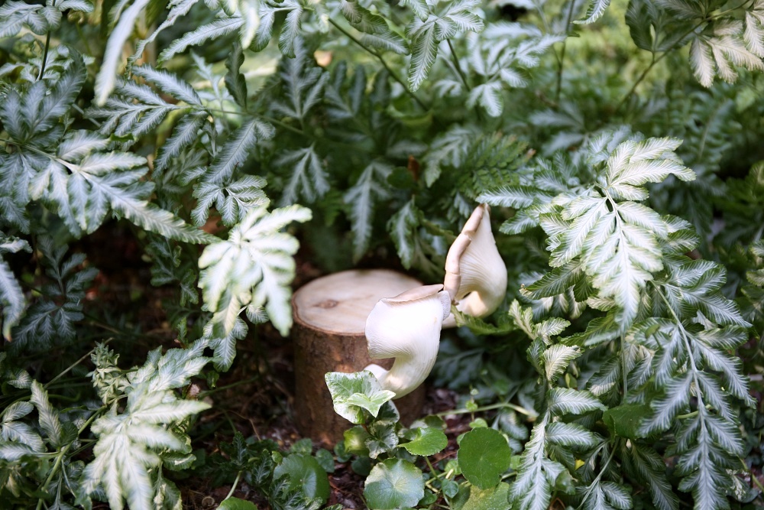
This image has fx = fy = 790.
Camera-to-fern @ (252, 270) range? Measure in m. No need to be exact. Tell me briefly.
Answer: Around 0.48 m.
Which of these two is further from the camera: the silvery fern leaf @ (617, 221), the tree stump @ (339, 344)? Tell me briefly.
Answer: The tree stump is deeper.
Where along the depth axis is the plant stem @ (382, 63), counting from the camera? Measure in m. No need to be exact. Tell me briefly.
Answer: Estimated at 0.66 m.
Find the distance between the cluster of mushrooms and the camera. Measure in m. No need to be exact. Tell me briefly.
Answer: Somewhere near 0.55 m.
Give me the depth of the mushroom @ (475, 269). Measure in m. No need to be exact. Tell me briefly.
Answer: Depth: 0.58 m.
